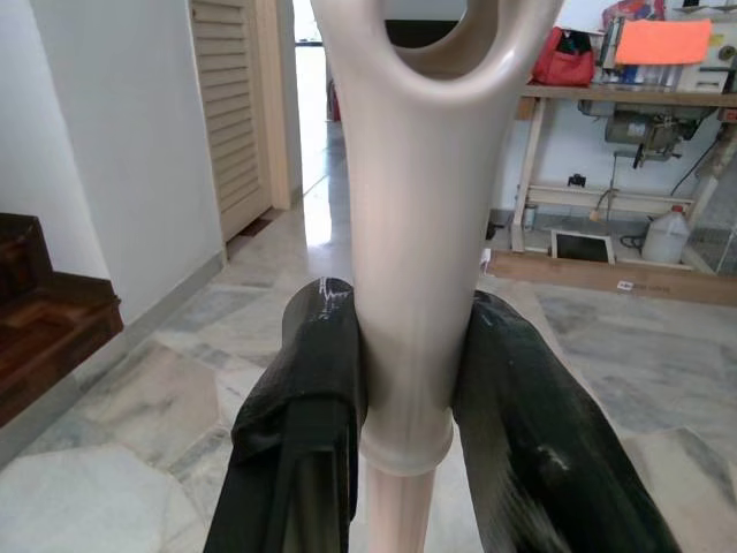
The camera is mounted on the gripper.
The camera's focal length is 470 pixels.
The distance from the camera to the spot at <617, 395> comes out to 121.6 cm.
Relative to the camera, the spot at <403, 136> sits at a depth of 6.2 cm.
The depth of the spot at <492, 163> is 6.5 cm.
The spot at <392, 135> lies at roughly 6.2 cm from the camera.
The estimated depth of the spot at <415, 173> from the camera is 6.4 cm.
